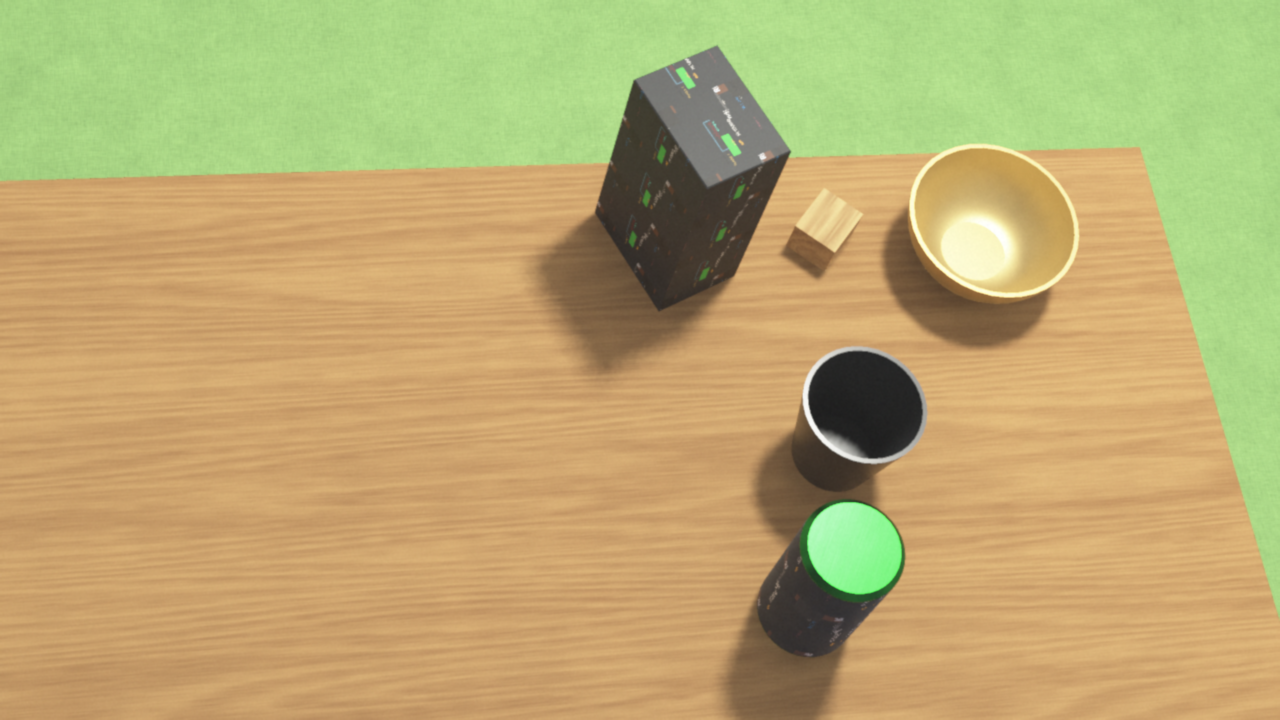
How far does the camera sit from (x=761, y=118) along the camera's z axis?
117.4 centimetres

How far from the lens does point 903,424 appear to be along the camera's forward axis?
1.227m

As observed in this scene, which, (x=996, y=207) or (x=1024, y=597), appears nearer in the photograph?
(x=1024, y=597)

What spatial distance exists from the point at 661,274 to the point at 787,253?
119mm

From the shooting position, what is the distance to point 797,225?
131.1 centimetres

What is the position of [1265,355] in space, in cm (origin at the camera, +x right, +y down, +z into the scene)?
(79.0, -0.6, 231.6)

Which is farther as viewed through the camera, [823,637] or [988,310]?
[988,310]

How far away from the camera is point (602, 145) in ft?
7.490

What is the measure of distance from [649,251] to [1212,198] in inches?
54.15

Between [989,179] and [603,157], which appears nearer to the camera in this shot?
[989,179]

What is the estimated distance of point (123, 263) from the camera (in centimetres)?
123.9

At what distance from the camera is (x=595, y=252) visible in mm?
1306

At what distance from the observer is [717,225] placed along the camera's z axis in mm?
1209

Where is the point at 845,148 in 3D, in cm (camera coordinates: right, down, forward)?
(26.3, -27.0, 234.4)

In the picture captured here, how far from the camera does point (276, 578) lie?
1.162m

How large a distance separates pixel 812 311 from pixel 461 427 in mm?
270

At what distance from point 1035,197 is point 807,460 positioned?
0.951 feet

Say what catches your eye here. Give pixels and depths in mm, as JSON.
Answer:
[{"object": "can", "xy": [830, 577], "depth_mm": 1095}, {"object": "block", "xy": [824, 229], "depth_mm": 1313}]
